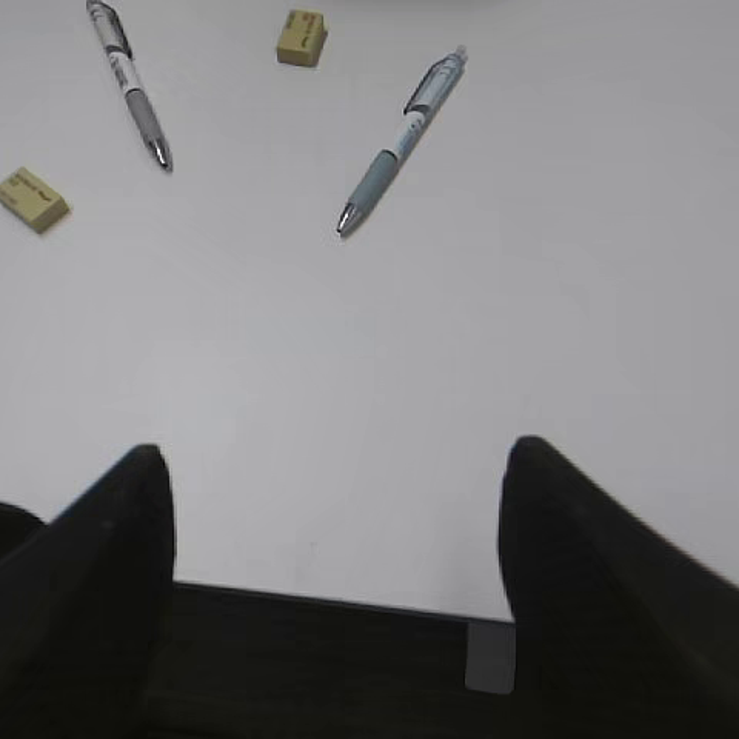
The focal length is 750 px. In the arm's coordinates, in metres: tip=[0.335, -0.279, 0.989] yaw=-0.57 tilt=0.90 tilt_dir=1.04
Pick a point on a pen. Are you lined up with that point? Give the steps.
Pen: at (445, 73)
Where the gripper would land, going straight down: (360, 638)
Error right in the picture ≈ 0.056 m
Error up in the picture ≈ 0.295 m
Picture right, in the arm's axes = (cos(yaw), sin(yaw)) = (cos(-0.57), sin(-0.57)) = (0.842, -0.540)
Picture up, in the arm's axes = (-sin(yaw), cos(yaw)) = (0.540, 0.842)
Move = error right · picture right + error up · picture up = 0.056 · (0.842, -0.540) + 0.295 · (0.540, 0.842) = (0.206, 0.218) m
New position = tip + move = (0.335, -0.279) + (0.206, 0.218) = (0.541, -0.061) m
Distance to move = √(0.206² + 0.218²) = 0.300 m
Lined up (within 0.02 m)? 0.300 ≥ 0.02, so no
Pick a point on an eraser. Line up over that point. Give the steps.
Eraser: at (25, 193)
Where the gripper would land, going straight down: (360, 638)
Error right in the picture ≈ -0.166 m
Error up in the picture ≈ 0.214 m
Picture right, in the arm's axes = (cos(yaw), sin(yaw)) = (cos(-0.57), sin(-0.57)) = (0.842, -0.540)
Picture up, in the arm's axes = (-sin(yaw), cos(yaw)) = (0.540, 0.842)
Move = error right · picture right + error up · picture up = -0.166 · (0.842, -0.540) + 0.214 · (0.540, 0.842) = (-0.024, 0.270) m
New position = tip + move = (0.335, -0.279) + (-0.024, 0.270) = (0.311, -0.009) m
Distance to move = √((-0.024)² + 0.270²) = 0.271 m
Lined up already (within 0.02 m)? 0.271 ≥ 0.02, so no
